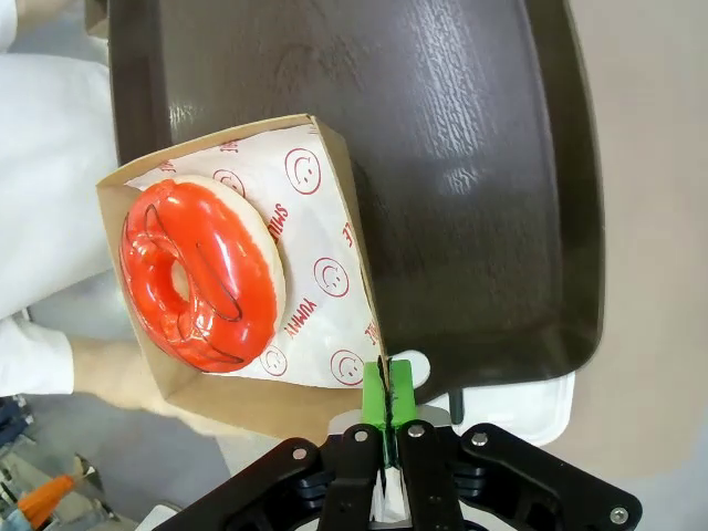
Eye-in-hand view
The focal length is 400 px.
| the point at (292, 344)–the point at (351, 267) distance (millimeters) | 54 |
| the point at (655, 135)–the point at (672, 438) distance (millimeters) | 437 |
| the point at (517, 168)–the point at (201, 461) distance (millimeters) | 2374 |
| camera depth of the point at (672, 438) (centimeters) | 42.5 |
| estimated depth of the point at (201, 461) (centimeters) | 202.9 |
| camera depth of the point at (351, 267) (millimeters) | 157 |
